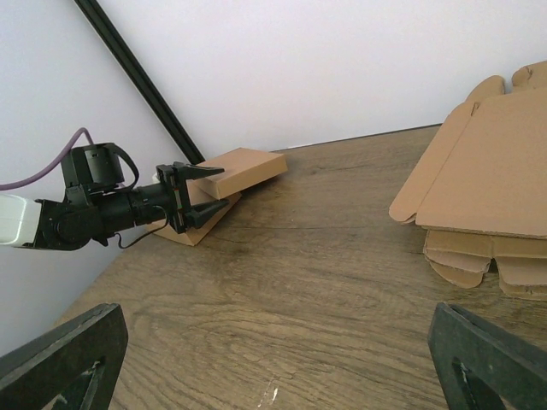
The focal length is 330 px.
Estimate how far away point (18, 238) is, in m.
0.367
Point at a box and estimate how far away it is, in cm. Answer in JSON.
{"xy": [248, 166], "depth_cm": 57.5}
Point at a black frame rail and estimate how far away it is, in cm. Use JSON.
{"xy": [135, 70], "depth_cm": 78.4}
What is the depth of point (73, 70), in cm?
70.3
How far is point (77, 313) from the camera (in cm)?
58.8
